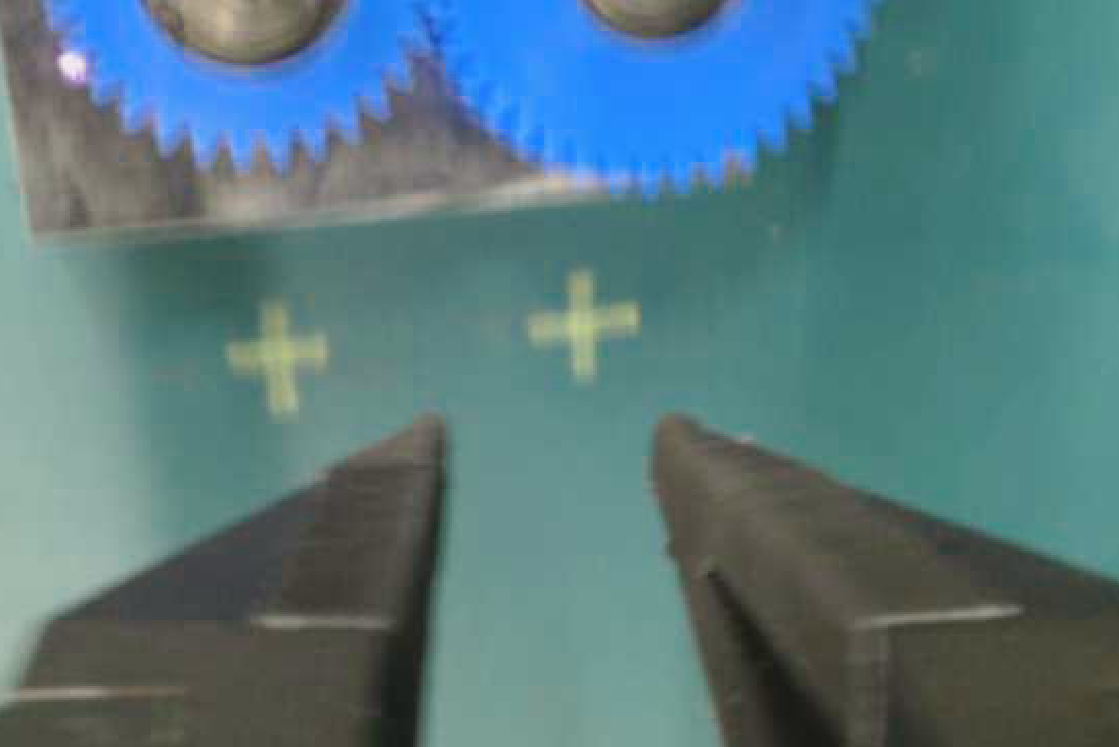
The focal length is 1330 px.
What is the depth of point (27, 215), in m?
0.253
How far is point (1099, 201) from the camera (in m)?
0.334
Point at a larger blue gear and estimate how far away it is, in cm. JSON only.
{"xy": [604, 103], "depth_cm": 23.1}
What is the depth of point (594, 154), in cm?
23.4
